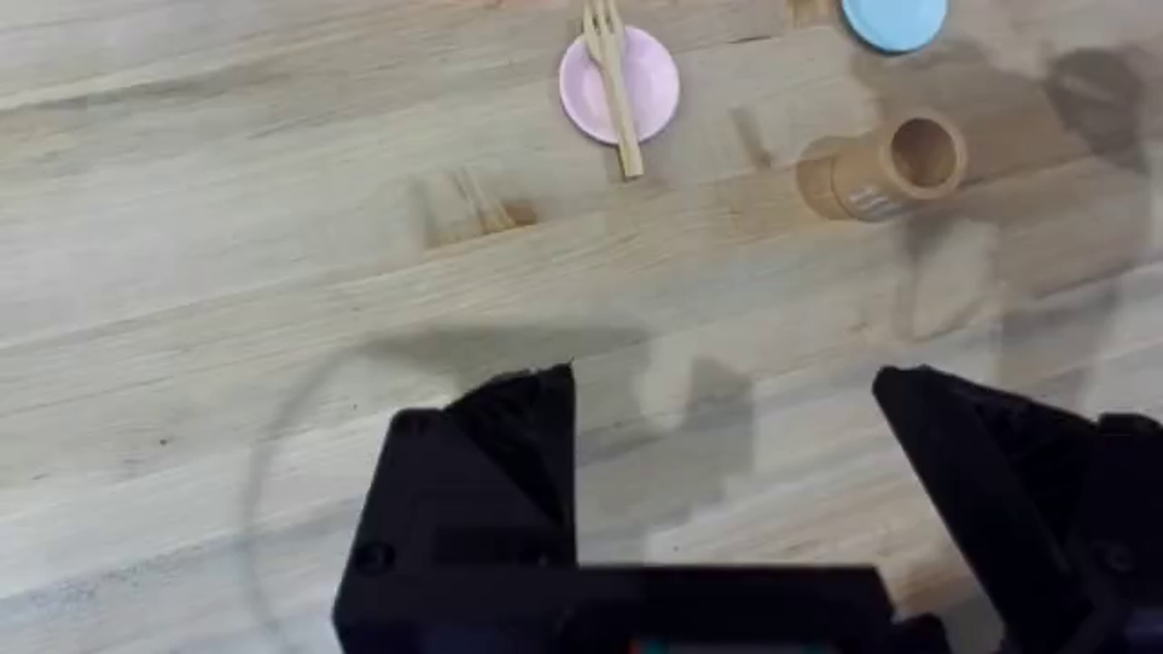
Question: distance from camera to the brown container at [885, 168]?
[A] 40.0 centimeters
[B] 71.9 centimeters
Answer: [A] 40.0 centimeters

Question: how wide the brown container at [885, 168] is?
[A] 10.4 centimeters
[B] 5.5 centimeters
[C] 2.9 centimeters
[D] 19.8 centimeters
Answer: [B] 5.5 centimeters

